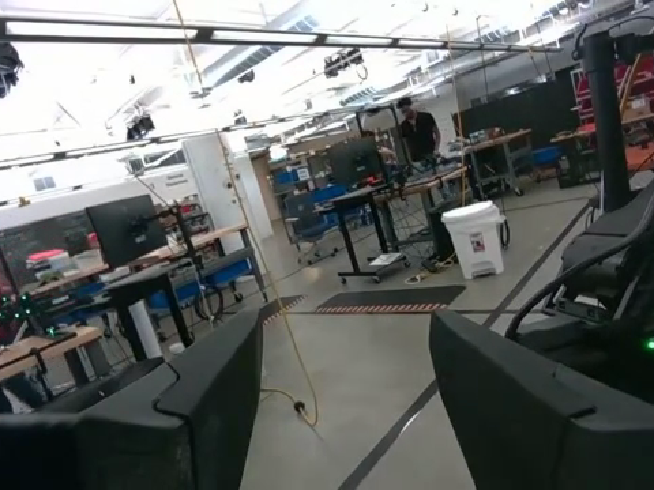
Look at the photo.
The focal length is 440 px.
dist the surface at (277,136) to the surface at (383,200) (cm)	189
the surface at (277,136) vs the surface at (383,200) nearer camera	surface at (383,200)
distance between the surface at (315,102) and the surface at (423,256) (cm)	250
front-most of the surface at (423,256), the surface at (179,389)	surface at (179,389)
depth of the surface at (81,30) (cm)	232
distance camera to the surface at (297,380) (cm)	291
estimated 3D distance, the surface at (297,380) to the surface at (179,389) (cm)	298
